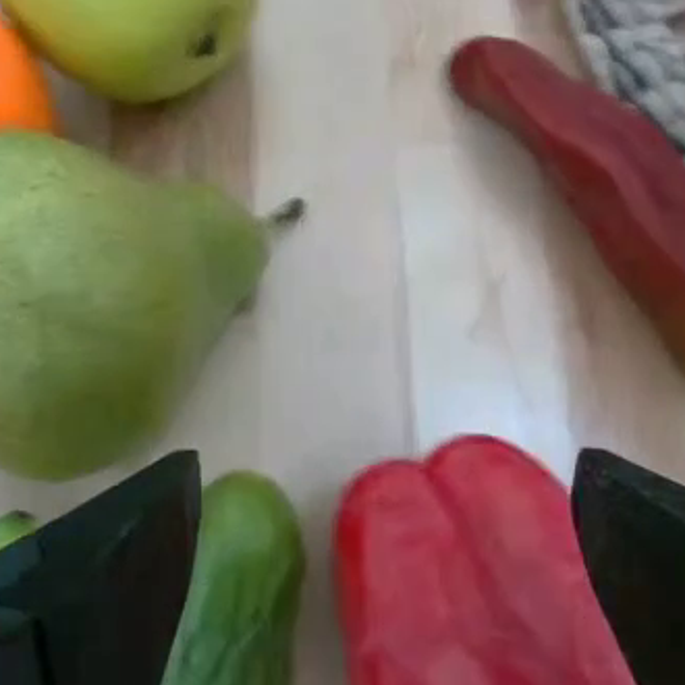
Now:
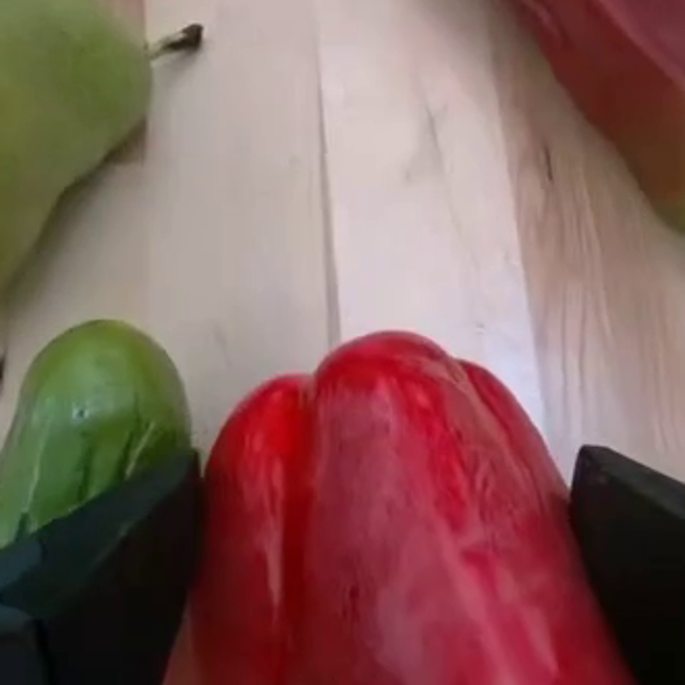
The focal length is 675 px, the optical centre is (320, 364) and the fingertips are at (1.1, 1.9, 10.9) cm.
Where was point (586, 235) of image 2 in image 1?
[621, 387]
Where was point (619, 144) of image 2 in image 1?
[649, 311]
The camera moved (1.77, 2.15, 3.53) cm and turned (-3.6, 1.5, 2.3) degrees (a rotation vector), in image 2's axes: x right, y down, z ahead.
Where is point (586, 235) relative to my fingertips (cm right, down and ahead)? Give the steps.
In image 1: (621, 387)
Lens distortion: small
Without the rotation = (621, 387) rotated by (3.6, -1.5, -2.3) degrees = (600, 333)
Disparity in y = 333 - 235 = 98 px
Pixels from centre = 333 - 364 = -31 px
Depth = (focal length * move down - pixels from centre * move ahead) / disparity = (675 * 2.15 - (-31) * 3.53) / 98 = (1451.25 - (-109.43)) / 98 = 1560.68 / 98 = 15.9 cm
Right of the camera = (x - centre x) * depth / focal length = (586 - 320) * 15.9 / 675 = 6.3 cm
Down from the camera = (y - centre y) * depth / focal length = (235 - 364) * 15.9 / 675 = -3.0 cm
Offset = (right, down, depth) - fingertips = (6.3, -3.0, 15.9) - (1.1, 1.9, 10.9) = (5.2, -4.9, 5.0) cm
Between the fingers? no
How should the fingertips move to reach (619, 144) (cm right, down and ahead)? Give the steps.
In image 1: (649, 311)
Lens distortion: small
Without the rotation = (649, 311) rotated by (3.6, -1.5, -2.3) degrees = (627, 256)
Disparity in y = 256 - 144 = 112 px
Pixels from centre = 256 - 364 = -108 px
Depth = (focal length * move down - pixels from centre * move ahead) / disparity = (675 * 2.15 - (-108) * 3.53) / 112 = (1451.25 - (-381.24)) / 112 = 1832.49 / 112 = 16.4 cm
Right of the camera = (x - centre x) * depth / focal length = (619 - 320) * 16.4 / 675 = 7.3 cm
Down from the camera = (y - centre y) * depth / focal length = (144 - 364) * 16.4 / 675 = -5.3 cm
Offset = (right, down, depth) - fingertips = (7.3, -5.3, 16.4) - (1.1, 1.9, 10.9) = (6.2, -7.2, 5.5) cm
Between the fingers? no
